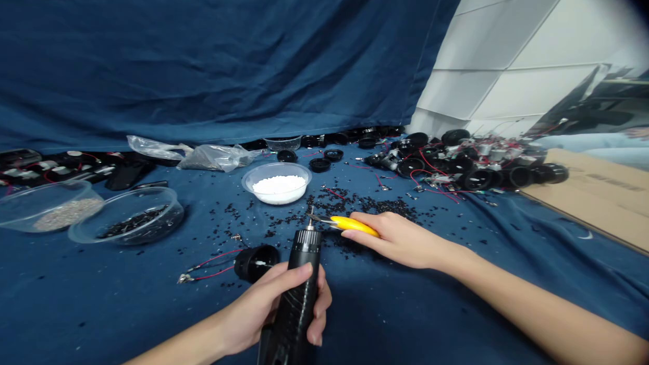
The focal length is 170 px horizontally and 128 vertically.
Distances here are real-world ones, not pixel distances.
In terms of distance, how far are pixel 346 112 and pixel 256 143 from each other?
1.063 ft

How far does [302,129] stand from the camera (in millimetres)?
532

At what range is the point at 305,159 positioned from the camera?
507 millimetres

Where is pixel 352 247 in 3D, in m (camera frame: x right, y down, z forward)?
(0.043, 0.137, 0.268)

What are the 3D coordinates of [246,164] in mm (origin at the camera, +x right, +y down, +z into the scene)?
(-228, -70, 464)

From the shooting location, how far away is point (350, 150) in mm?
568

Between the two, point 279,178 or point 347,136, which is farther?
point 347,136

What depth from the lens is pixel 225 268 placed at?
23.2cm

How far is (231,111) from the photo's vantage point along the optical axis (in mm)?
458

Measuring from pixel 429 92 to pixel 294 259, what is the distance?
69.3cm

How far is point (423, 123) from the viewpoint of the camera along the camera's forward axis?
1.983 ft

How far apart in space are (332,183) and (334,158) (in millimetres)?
130

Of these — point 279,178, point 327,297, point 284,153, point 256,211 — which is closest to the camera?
point 327,297

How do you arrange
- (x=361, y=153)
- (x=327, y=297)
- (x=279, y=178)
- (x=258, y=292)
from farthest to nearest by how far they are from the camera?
(x=361, y=153), (x=279, y=178), (x=327, y=297), (x=258, y=292)

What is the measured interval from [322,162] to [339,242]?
0.271m

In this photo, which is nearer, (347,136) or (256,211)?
(256,211)

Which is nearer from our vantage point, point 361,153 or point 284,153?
point 284,153

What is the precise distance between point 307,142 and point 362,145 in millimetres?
187

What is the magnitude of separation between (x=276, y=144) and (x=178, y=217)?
1.292 ft

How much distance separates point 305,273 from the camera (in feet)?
0.509

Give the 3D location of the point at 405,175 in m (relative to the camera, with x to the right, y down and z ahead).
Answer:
(0.199, -0.022, 0.436)

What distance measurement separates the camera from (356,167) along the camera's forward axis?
0.474 metres

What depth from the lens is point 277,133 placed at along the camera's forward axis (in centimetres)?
51.5
